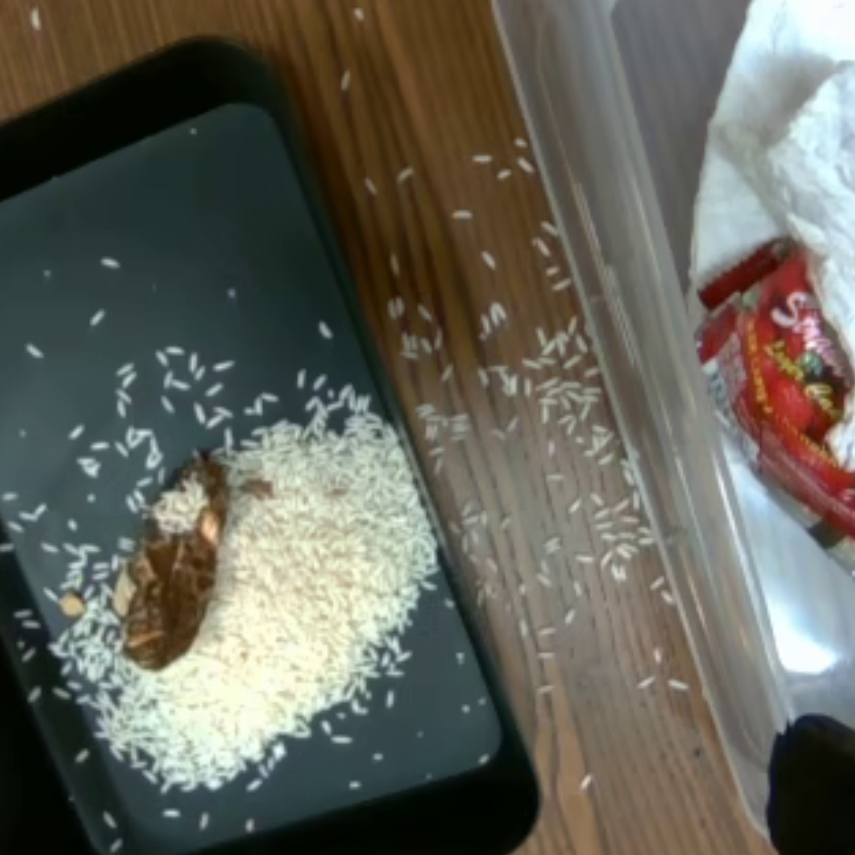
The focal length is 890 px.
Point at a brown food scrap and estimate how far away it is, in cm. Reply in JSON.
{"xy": [176, 555], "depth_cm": 29.6}
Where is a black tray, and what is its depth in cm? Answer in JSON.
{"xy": [151, 176], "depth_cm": 29.6}
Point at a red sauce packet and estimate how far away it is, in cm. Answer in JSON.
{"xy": [771, 353], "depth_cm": 26.3}
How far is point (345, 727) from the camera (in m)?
0.32
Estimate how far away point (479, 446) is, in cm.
30.2
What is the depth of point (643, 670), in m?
0.31
